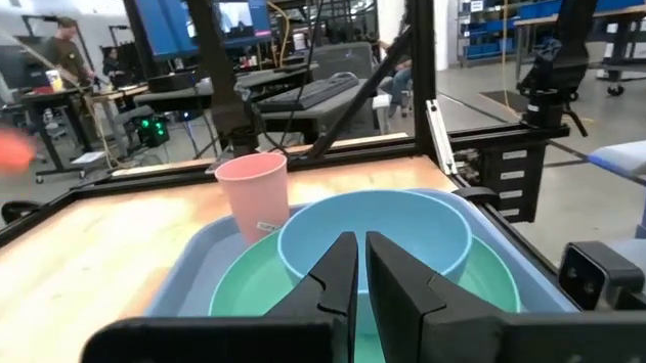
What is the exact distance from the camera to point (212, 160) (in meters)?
0.823

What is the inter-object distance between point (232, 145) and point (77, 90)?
4348mm

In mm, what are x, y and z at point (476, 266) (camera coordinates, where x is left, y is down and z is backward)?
(-139, 77, -297)

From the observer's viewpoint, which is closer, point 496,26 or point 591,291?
point 591,291

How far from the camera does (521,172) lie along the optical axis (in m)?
0.677

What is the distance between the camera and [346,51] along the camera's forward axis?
2272 mm

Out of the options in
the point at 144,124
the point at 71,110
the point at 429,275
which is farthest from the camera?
the point at 144,124

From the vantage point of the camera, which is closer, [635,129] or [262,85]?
[262,85]

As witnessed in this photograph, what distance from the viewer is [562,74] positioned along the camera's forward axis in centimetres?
60.3

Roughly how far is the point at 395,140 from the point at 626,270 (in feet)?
1.710

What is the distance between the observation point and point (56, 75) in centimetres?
373.9

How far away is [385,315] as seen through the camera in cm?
8.3

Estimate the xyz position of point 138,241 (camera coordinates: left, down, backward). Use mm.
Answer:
(275, 90, -493)

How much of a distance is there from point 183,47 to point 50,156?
4.072 meters

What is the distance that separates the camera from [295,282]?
238 millimetres

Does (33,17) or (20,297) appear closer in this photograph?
(20,297)

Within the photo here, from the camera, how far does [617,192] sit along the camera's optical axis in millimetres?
2051

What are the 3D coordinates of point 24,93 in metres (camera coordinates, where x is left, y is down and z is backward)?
(3.233, -0.951, -3.587)

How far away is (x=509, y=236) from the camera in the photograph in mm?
382

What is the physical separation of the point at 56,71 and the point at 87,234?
4.353m

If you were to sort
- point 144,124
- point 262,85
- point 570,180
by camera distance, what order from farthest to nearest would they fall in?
1. point 144,124
2. point 570,180
3. point 262,85

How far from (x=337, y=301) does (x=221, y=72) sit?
0.579 meters

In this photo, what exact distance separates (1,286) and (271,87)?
103.9 centimetres
